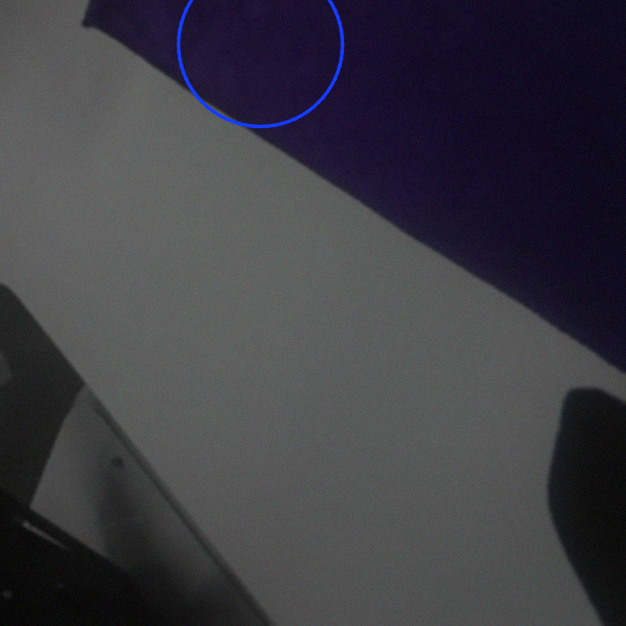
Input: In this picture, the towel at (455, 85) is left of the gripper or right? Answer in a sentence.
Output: To reach the towel at (455, 85), the hand has to go right.
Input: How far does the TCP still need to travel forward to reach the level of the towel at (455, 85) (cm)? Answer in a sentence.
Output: Counting only the direction the gripper points, the towel at (455, 85) is ahead of the jaw tips by 17.0 cm.
